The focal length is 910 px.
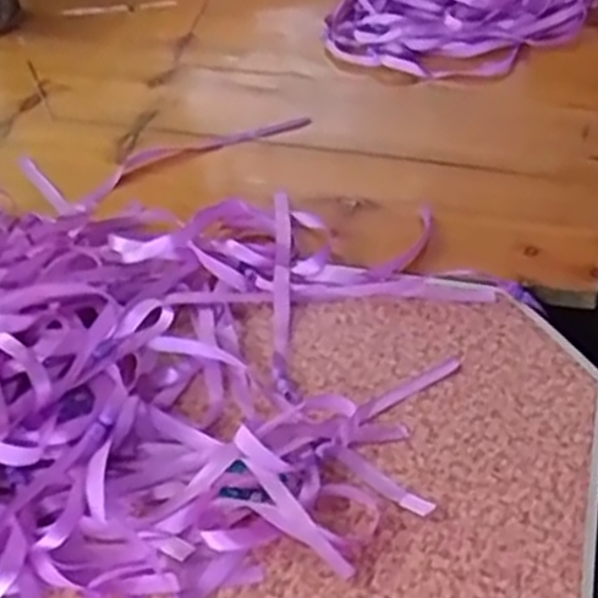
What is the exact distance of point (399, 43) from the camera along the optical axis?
0.81 m

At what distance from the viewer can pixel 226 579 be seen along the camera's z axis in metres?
0.46

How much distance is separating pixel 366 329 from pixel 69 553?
0.22m

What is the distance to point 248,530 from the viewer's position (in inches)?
18.41

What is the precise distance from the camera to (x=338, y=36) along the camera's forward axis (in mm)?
855

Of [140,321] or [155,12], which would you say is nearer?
[140,321]

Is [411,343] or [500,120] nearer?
[411,343]

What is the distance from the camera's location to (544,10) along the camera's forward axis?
0.86 meters

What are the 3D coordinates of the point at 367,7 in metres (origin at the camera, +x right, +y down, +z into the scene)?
(0.066, -0.282, 0.870)

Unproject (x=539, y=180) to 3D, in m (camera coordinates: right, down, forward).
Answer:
(0.180, -0.089, 0.667)

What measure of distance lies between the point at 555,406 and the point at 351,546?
0.15 m

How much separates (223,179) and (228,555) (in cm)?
33.3

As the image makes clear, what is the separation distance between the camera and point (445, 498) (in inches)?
18.93

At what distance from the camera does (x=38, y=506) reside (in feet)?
1.60

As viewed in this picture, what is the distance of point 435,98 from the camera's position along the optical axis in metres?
0.76

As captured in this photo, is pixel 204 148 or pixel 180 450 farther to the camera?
pixel 204 148

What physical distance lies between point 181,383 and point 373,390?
4.57 inches

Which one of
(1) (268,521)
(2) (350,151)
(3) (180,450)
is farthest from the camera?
(2) (350,151)

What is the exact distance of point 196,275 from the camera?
24.18 inches

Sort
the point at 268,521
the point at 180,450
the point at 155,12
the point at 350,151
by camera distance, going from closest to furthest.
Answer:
the point at 268,521 → the point at 180,450 → the point at 350,151 → the point at 155,12

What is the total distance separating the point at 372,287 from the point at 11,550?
0.26 metres

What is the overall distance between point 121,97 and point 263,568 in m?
0.48

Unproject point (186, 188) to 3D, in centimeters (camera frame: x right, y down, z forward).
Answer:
(-8.6, -8.5, 71.1)
